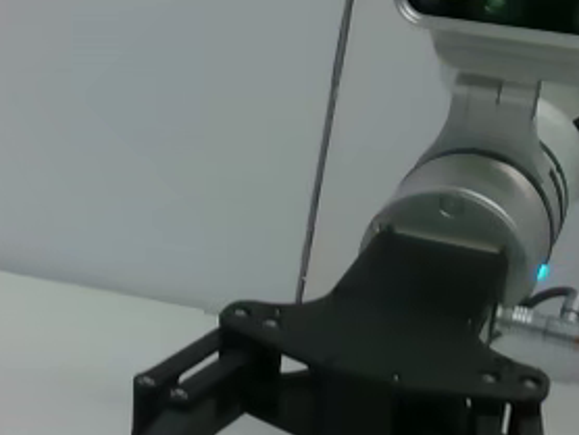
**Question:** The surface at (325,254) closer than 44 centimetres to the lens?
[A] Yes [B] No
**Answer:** B

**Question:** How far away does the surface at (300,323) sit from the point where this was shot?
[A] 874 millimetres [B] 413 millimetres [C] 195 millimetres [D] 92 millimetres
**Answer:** B

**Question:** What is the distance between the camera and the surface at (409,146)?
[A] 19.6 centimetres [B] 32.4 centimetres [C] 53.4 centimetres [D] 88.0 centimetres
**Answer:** D

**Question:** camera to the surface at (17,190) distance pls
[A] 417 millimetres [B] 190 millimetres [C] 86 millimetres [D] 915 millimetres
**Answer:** D

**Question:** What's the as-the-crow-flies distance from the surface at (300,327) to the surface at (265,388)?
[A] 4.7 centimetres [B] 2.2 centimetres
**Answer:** B

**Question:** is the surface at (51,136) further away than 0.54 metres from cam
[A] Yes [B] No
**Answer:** A

